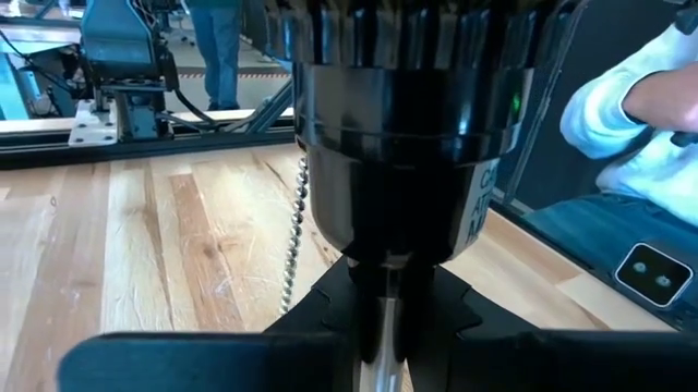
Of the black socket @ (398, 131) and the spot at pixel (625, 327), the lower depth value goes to the black socket @ (398, 131).
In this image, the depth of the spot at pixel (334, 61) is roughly 6 centimetres.
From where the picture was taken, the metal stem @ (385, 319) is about 8 centimetres away.
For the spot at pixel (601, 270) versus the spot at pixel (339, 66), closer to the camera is the spot at pixel (339, 66).
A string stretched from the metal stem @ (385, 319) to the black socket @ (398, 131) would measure 4 centimetres.
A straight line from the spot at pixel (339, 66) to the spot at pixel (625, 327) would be 33 centimetres long.
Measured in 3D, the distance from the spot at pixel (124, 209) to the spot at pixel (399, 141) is 34 centimetres.
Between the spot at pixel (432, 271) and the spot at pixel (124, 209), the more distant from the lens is the spot at pixel (124, 209).
